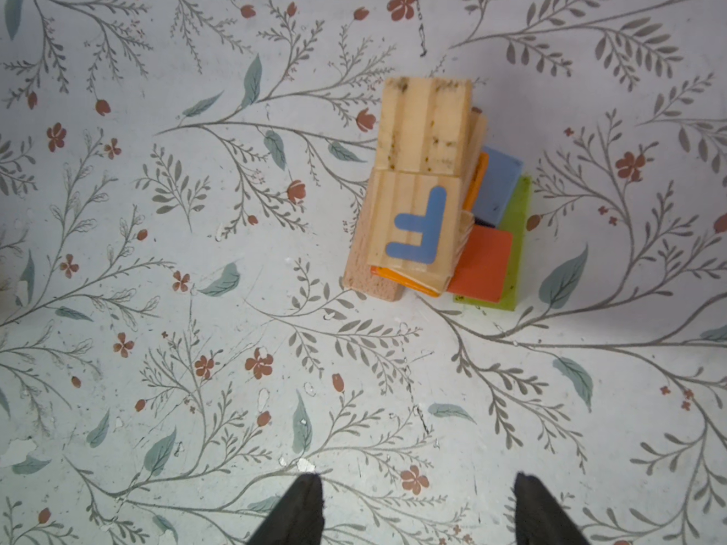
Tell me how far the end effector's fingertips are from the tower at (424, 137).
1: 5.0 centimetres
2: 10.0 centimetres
2
